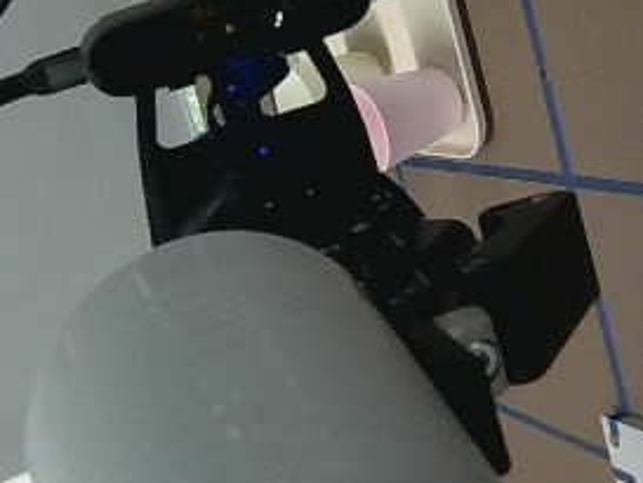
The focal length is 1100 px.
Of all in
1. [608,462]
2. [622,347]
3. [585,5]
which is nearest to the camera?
[585,5]

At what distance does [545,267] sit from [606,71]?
1.648 feet

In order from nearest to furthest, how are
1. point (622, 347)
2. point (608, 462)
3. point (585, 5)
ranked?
1. point (585, 5)
2. point (622, 347)
3. point (608, 462)

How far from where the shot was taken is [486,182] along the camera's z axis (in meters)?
0.930

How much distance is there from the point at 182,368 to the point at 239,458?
0.029m

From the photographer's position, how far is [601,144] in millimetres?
784

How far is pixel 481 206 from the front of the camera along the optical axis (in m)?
0.947

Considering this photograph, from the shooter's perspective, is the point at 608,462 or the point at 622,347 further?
the point at 608,462

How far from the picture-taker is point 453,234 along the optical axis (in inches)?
12.04

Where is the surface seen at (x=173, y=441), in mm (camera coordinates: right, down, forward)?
(-26, 35, 194)

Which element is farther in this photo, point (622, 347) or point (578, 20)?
point (622, 347)

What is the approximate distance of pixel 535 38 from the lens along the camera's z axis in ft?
2.623

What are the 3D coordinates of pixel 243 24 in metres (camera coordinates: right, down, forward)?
(-0.023, -0.063, 0.316)

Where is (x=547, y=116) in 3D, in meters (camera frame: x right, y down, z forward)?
(0.166, -0.093, 0.822)

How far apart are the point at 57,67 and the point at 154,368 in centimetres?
17.4

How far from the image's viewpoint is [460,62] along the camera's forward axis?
0.878 metres

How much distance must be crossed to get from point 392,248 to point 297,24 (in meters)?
0.073

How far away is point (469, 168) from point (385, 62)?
127mm

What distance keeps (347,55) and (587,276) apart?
2.446 feet

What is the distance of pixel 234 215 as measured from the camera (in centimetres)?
30.8

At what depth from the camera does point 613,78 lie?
745 millimetres

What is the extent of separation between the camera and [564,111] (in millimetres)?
804
